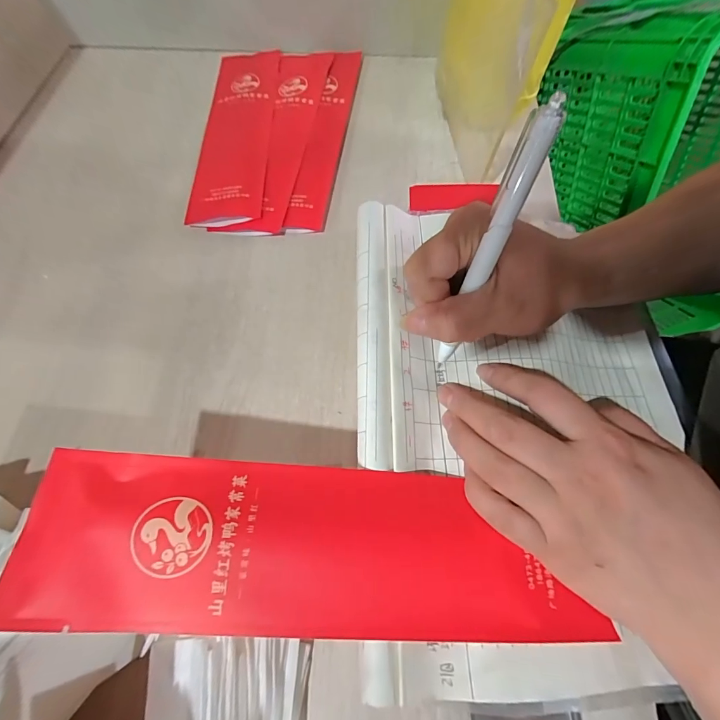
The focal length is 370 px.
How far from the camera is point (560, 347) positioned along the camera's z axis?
251mm

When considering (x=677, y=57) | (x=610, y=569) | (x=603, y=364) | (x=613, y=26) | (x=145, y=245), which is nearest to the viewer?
(x=610, y=569)

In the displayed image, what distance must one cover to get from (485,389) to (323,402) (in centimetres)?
12.0

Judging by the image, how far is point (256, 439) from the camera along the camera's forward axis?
10.81 inches

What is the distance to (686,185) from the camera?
0.255 meters

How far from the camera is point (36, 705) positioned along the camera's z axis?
175 millimetres

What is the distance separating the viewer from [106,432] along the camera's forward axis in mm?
278

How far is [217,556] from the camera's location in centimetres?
17.1

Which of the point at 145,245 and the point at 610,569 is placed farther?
the point at 145,245

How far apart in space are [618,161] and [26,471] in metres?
0.765

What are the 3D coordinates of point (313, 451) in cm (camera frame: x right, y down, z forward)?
(-3.4, 6.7, 26.9)

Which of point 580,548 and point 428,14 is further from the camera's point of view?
point 428,14

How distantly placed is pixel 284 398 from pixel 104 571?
0.148m

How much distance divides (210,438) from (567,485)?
0.232 m

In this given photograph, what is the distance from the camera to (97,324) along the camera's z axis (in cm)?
31.7

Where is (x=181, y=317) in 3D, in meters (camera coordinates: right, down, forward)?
(-0.153, -0.037, 0.317)

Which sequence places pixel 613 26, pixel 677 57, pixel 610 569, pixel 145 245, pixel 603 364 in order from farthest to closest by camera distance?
pixel 613 26 → pixel 677 57 → pixel 145 245 → pixel 603 364 → pixel 610 569

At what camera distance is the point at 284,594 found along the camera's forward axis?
0.168 meters

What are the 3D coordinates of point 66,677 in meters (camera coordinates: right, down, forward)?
(-0.147, 0.159, 0.184)

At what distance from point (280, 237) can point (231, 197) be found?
2.51 inches

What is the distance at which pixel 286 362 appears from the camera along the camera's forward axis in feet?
0.982

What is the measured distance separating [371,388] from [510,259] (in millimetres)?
104

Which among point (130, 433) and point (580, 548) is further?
point (130, 433)
